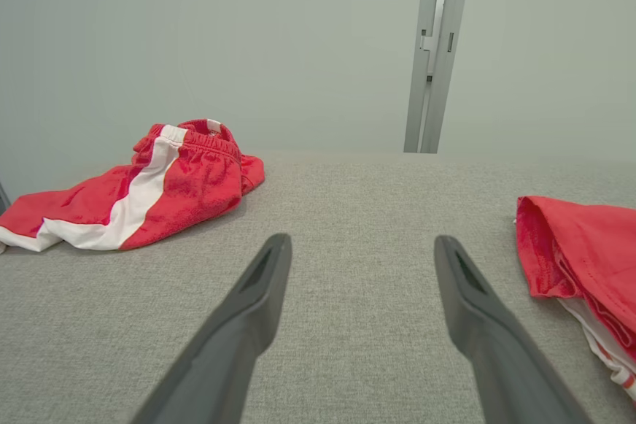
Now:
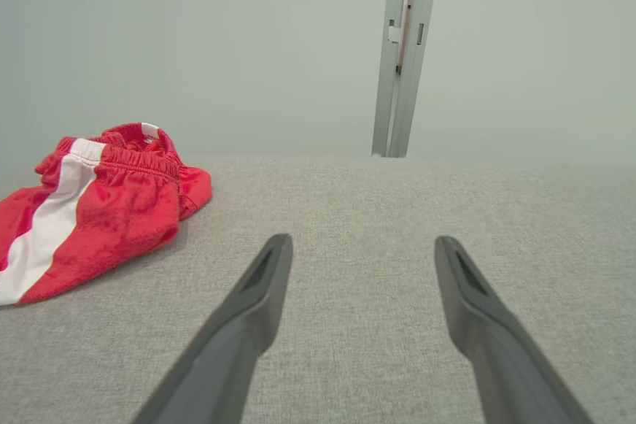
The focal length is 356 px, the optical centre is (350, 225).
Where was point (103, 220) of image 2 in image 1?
[185, 188]
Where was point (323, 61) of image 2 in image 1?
[360, 69]
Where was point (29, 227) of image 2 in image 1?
[126, 193]
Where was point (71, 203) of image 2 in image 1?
[159, 176]
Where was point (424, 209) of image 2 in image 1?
[446, 192]
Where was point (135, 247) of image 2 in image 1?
[208, 210]
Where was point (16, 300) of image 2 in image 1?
[118, 246]
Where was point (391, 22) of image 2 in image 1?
[423, 32]
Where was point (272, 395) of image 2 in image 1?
[315, 317]
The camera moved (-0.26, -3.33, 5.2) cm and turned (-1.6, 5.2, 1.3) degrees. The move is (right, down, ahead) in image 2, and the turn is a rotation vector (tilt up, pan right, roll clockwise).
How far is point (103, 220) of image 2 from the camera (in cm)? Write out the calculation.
In image 1: (185, 188)
Lens distortion: small
With the camera's turn undone = (185, 188) rotated by (1.6, -5.2, -1.3) degrees = (142, 180)
Disparity in y = 180 - 220 = -40 px
Pixels from centre = 180 - 225 = -45 px
Depth = (focal length * move down - pixels from centre * move ahead) / disparity = (356 * (-3.33) - (-45) * 5.2) / (-40) = (-1185.48 - (-234)) / (-40) = -951.48 / (-40) = 23.8 cm
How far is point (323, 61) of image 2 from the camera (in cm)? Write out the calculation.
In image 1: (360, 69)
Lens distortion: small
With the camera's turn undone = (360, 69) rotated by (1.6, -5.2, -1.3) degrees = (324, 57)
Disparity in y = 57 - 61 = -4 px, too small to triangulate
Estimated depth ≈ 67.1 cm
